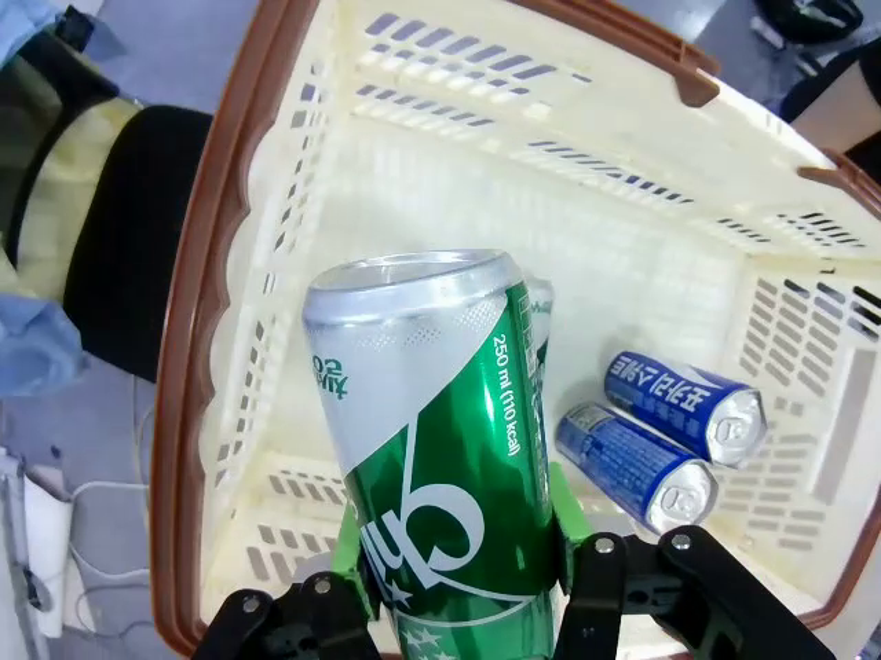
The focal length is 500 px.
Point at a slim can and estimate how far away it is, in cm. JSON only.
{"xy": [441, 481], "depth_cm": 9.8}
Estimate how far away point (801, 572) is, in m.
0.260
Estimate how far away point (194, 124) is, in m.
0.702
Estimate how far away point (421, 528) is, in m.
0.102
